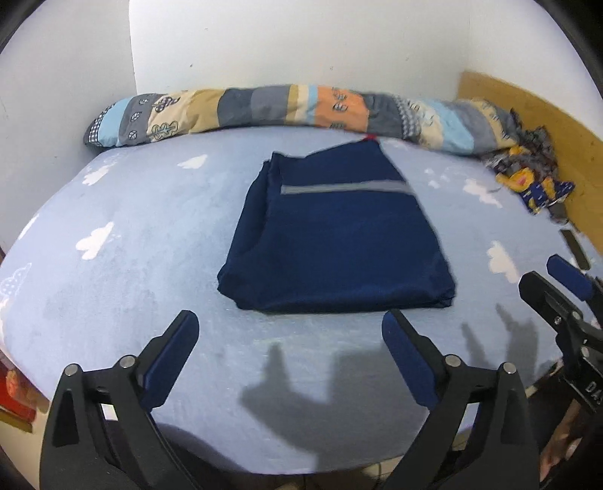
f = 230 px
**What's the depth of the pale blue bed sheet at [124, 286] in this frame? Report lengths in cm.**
about 23.6 centimeters

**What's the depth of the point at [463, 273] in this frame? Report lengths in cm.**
about 25.4 centimeters

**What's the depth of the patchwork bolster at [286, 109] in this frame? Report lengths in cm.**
about 60.8 centimeters

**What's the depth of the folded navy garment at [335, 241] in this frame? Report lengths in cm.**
about 24.6 centimeters

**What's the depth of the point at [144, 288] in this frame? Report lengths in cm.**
about 23.4 centimeters

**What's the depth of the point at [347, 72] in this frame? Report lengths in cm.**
about 91.0 centimeters

